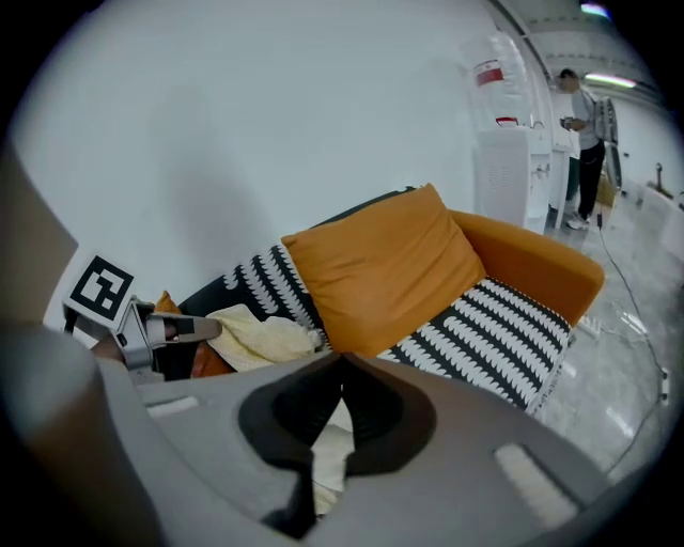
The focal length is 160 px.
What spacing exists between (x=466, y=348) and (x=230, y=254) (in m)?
0.697

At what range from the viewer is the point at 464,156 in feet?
2.002

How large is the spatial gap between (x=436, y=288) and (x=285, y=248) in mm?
431

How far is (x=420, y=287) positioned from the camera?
0.370 metres

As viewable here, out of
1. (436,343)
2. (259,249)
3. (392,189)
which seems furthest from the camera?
(392,189)

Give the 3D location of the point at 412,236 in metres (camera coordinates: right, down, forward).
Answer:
(0.182, -0.096, 0.399)

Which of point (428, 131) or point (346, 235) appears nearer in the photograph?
point (346, 235)

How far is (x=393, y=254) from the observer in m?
0.383

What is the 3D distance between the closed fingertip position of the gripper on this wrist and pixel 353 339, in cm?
27.1

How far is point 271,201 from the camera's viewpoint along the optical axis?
17.05 inches

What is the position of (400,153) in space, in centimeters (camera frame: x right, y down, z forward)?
(21.6, -44.9, 50.5)

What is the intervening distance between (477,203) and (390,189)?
0.673 meters

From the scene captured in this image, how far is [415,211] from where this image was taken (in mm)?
426

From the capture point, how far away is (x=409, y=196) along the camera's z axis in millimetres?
455

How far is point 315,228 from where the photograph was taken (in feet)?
1.338

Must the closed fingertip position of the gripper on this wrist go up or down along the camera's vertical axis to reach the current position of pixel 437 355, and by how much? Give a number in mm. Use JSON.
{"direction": "down", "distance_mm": 140}

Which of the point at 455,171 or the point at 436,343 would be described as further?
the point at 455,171

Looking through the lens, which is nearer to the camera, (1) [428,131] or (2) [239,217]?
(2) [239,217]

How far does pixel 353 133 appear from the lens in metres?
0.423

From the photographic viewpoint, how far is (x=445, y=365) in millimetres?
300

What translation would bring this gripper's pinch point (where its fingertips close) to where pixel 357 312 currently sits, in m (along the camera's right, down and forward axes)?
(0.040, 0.034, 0.247)

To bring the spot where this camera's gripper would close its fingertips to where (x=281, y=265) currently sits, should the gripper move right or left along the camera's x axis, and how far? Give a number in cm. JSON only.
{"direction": "left", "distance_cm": 17.1}

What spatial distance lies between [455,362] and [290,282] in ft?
1.579

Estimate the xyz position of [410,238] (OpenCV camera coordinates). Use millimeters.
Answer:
(178, -90, 398)

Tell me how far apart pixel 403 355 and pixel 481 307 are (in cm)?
26.1

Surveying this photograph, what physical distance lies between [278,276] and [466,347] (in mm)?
532

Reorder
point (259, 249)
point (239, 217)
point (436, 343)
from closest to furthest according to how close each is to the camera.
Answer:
point (436, 343)
point (239, 217)
point (259, 249)
